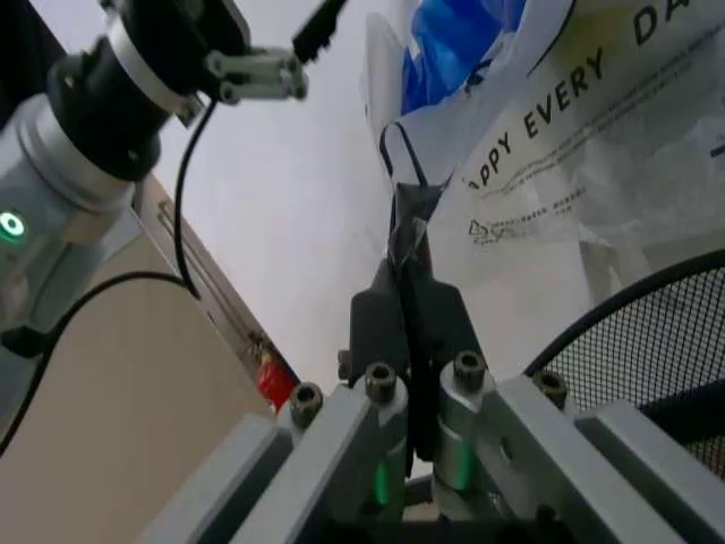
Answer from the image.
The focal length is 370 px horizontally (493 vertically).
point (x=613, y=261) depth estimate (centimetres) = 41
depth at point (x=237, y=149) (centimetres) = 70
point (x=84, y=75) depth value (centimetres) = 23
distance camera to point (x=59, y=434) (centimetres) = 170
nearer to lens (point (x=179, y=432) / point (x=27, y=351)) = point (x=27, y=351)
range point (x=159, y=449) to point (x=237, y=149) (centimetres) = 165
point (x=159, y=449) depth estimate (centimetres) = 188
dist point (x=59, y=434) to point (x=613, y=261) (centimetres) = 220
